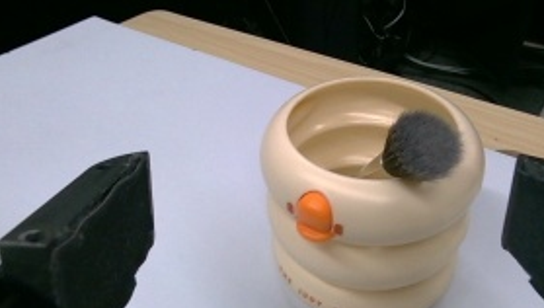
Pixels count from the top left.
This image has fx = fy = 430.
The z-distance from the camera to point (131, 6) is 96.0cm.
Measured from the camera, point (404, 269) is 18.4cm away.
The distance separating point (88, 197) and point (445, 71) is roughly 177.8cm.
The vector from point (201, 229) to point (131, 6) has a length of 82.6cm.
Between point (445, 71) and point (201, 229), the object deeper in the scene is point (445, 71).
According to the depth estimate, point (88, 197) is 7.2cm from the camera.
